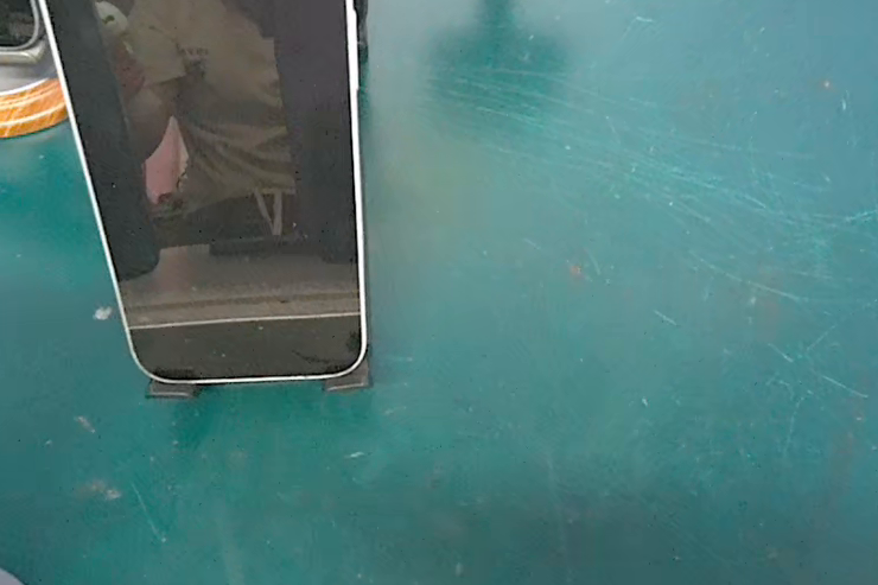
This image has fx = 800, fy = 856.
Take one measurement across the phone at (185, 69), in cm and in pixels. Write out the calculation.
Physical span ≈ 7.1 cm
Edges: (59, 77), (356, 60)
Apparent span = √((356 - 59)² + (77 - 60)²) = 297 px
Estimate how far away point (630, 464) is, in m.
0.26
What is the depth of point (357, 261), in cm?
22.3
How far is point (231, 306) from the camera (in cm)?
23.1
